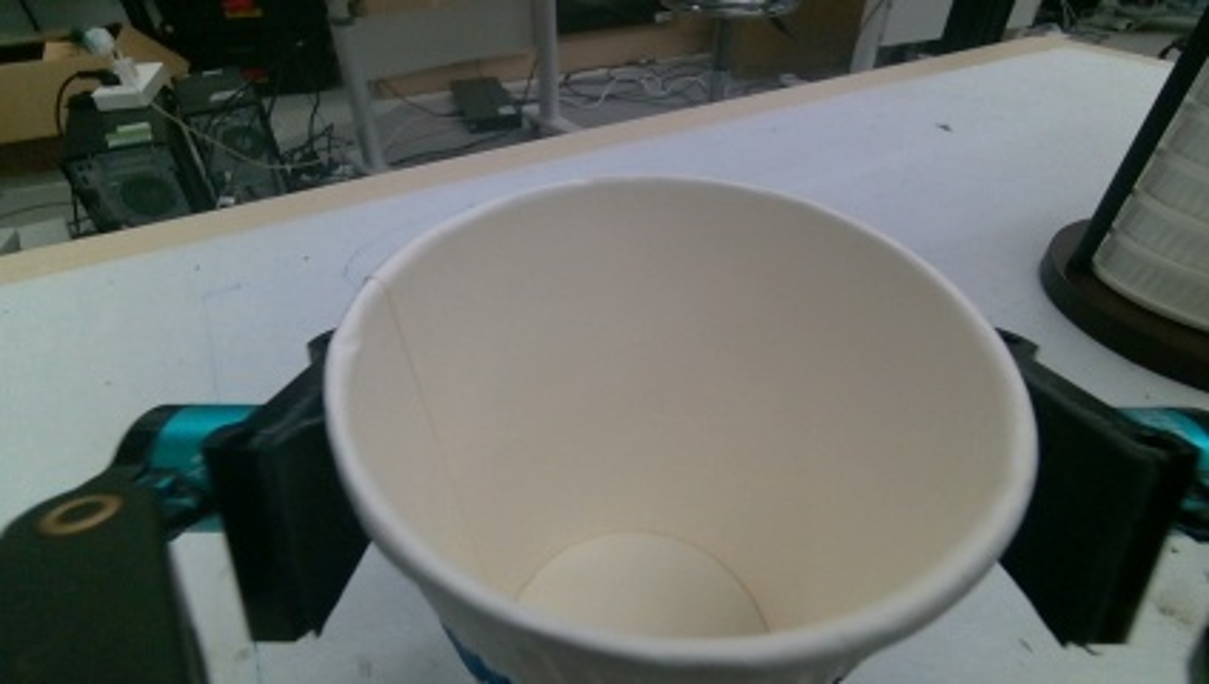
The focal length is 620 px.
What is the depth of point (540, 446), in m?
0.112
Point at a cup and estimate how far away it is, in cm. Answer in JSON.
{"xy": [671, 428], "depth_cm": 11.8}
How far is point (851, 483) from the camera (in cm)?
9.2
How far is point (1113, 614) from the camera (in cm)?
6.5
